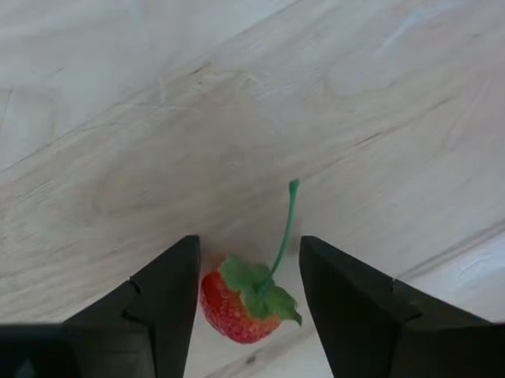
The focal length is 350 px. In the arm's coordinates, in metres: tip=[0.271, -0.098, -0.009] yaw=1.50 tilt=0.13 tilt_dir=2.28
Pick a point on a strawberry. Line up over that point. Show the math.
Strawberry: at (237, 304)
Going straight down, the gripper lands at: (250, 250)
Gap right in the image: about -0.005 m
Gap up in the image: about -0.013 m
Image right, in the arm's axes = (cos(yaw), sin(yaw)) = (cos(1.50), sin(1.50)) = (0.071, 0.997)
Image up, in the arm's axes = (-sin(yaw), cos(yaw)) = (-0.997, 0.071)
Move = gap right * image right + gap up * image up = -0.005 * (0.071, 0.997) + (-0.013) * (-0.997, 0.071) = (0.013, -0.006) m
New position = tip + move = (0.271, -0.098) + (0.013, -0.006) = (0.284, -0.104) m
Length of the move = sqrt(0.013^2 + (-0.006)^2) = 0.014 m
Lined up to begin with (within 0.02 m)? 0.014 < 0.02, so yes
